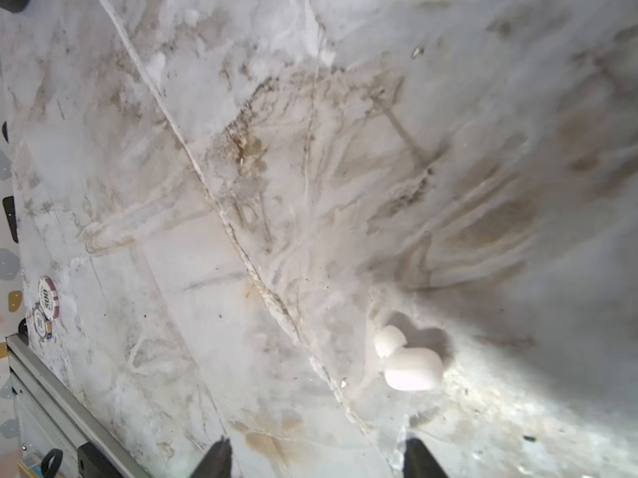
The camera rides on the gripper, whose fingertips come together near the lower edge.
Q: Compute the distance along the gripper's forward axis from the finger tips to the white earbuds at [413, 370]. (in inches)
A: 1.6 inches
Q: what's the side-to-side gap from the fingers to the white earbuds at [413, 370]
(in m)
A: Right 0.036 meters
